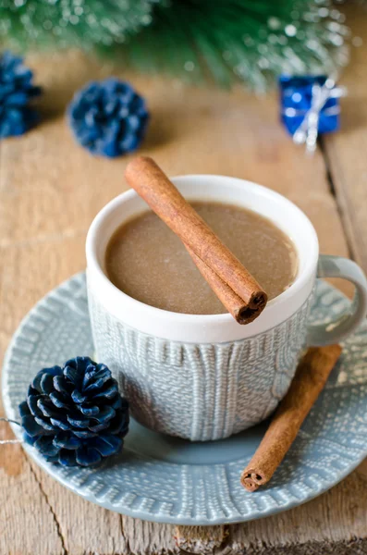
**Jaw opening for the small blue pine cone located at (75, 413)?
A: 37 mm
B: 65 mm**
A: 37 mm

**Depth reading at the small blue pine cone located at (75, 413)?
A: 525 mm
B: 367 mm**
B: 367 mm

